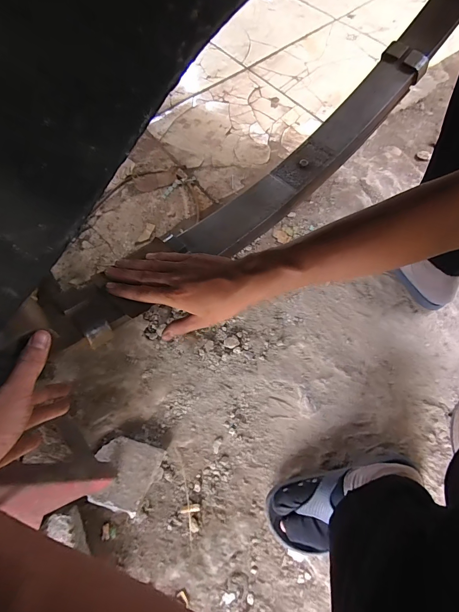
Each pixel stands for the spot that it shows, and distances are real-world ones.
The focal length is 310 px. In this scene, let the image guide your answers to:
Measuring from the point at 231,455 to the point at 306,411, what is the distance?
0.513 feet

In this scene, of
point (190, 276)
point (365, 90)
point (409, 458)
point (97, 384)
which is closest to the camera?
point (190, 276)

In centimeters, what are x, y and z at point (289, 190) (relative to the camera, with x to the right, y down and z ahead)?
(9.5, -18.2, 46.8)

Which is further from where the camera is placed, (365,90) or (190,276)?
(365,90)

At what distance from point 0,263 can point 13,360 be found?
91 mm

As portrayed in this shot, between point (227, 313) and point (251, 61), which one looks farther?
point (251, 61)

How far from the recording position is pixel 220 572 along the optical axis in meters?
0.547

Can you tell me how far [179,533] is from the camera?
57.1 centimetres

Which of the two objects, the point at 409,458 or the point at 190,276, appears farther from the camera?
the point at 409,458

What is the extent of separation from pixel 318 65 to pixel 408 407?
1.022 meters

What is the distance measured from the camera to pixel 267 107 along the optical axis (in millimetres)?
882

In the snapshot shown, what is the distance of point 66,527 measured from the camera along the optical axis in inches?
21.53

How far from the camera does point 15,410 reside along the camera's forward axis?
0.257m

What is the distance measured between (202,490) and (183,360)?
223mm

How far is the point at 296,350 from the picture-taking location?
0.624 m

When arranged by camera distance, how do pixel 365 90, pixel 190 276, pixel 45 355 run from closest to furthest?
pixel 45 355, pixel 190 276, pixel 365 90

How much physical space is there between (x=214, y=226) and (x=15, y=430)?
12.31 inches

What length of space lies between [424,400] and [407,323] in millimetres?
145

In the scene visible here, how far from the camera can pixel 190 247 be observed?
43.1 cm

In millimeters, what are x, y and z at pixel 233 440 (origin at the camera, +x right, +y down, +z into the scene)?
(10, 241, 604)

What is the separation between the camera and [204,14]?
180mm

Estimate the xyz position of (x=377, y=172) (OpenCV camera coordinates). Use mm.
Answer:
(369, -335, 726)

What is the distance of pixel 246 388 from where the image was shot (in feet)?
2.038
